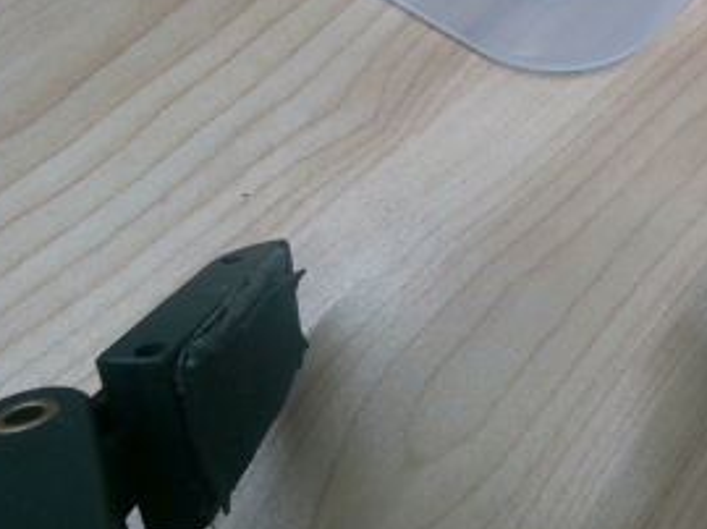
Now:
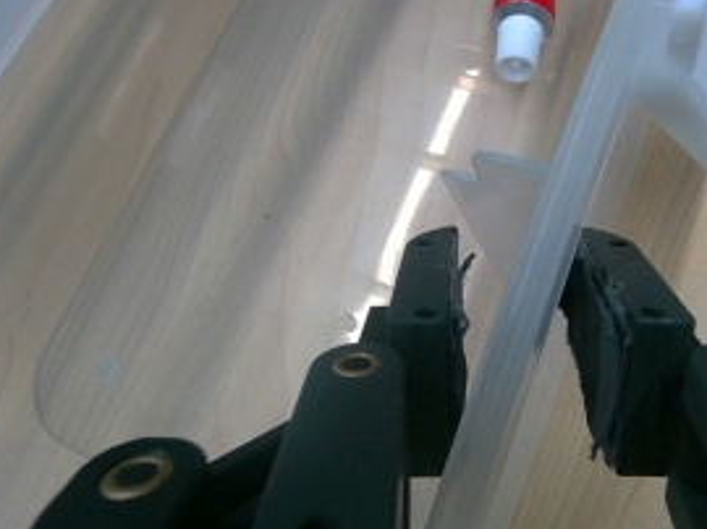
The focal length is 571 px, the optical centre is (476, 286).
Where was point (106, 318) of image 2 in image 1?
out of view
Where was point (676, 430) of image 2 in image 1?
on the gripper
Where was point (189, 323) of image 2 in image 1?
out of view
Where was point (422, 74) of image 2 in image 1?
out of view
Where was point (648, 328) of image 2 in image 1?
on the gripper
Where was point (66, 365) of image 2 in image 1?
out of view
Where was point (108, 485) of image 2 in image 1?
on the gripper
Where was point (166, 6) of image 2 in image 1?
out of view
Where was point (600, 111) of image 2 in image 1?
moved
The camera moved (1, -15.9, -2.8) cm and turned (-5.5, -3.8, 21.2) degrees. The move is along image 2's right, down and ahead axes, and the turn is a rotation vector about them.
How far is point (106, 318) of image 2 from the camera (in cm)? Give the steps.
In image 1: out of view, so can't triangulate
Depth by eye: about 20.1 cm
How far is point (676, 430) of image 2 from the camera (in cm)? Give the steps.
In image 1: it moves with the camera, so can't triangulate
Depth by eye: about 7.5 cm
